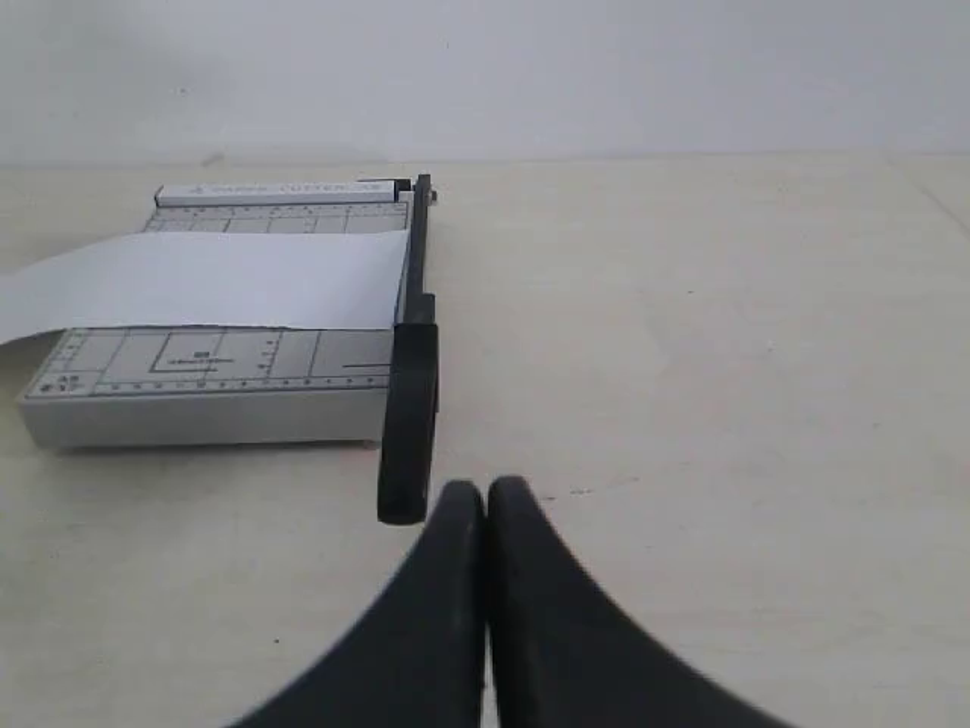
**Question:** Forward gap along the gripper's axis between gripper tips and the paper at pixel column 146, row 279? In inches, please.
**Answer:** 13.0 in

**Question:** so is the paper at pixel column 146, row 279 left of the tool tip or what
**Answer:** yes

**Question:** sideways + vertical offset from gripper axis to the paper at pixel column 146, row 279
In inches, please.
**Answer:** left: 7.8 in, then down: 2.1 in

